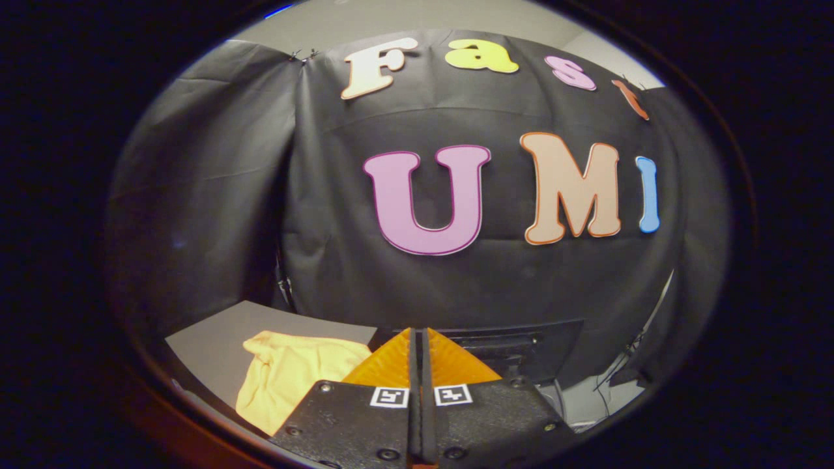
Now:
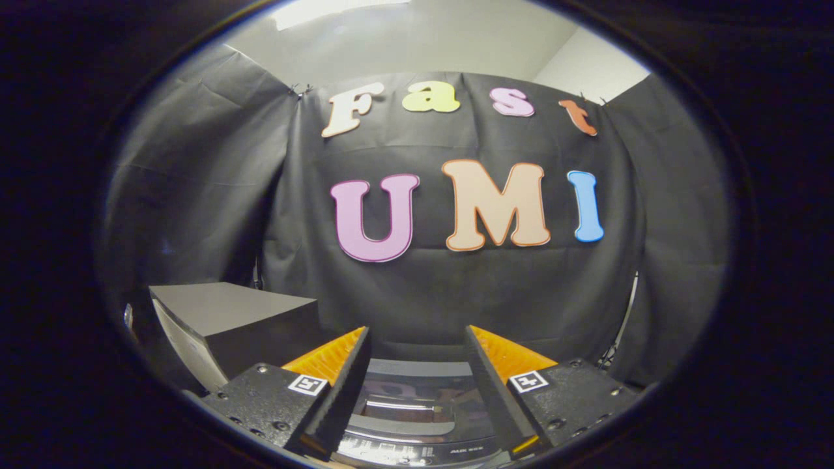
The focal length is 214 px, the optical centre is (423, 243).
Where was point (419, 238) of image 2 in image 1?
[487, 226]
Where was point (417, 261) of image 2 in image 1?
[482, 254]
